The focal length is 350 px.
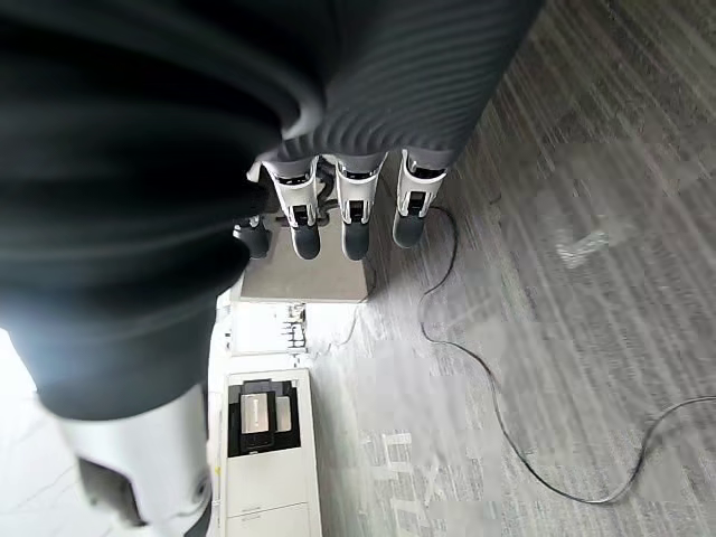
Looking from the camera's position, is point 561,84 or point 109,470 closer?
point 109,470

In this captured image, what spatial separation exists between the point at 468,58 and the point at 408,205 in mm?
87

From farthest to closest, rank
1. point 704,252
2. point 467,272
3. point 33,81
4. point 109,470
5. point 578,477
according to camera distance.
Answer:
point 467,272 → point 578,477 → point 704,252 → point 109,470 → point 33,81

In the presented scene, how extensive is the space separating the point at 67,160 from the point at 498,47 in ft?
0.256

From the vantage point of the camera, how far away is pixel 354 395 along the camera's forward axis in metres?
1.830

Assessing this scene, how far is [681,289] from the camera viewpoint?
59.5cm

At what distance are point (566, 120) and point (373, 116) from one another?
919 millimetres

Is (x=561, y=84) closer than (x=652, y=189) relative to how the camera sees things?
No

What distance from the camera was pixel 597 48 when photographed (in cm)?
72.3

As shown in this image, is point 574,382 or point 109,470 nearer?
point 109,470

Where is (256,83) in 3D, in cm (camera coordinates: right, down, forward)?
(-1.3, -3.2, 5.5)

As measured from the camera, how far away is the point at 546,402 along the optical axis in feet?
2.668

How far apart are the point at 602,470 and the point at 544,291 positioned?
378 mm

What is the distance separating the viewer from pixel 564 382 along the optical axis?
77.7 centimetres

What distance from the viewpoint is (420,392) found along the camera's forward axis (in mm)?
1285

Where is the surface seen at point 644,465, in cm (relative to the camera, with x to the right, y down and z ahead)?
(55.3, 32.4, 63.4)

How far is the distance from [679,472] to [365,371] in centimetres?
122.5

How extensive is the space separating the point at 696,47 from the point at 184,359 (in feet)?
3.006

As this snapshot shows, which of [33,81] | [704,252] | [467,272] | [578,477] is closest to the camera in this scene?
[33,81]

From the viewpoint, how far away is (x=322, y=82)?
2.49 inches

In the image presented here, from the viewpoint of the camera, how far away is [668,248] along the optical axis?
2.019 feet

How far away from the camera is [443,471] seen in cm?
114.6

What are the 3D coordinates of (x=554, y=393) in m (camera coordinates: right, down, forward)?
(0.483, 0.239, 0.796)
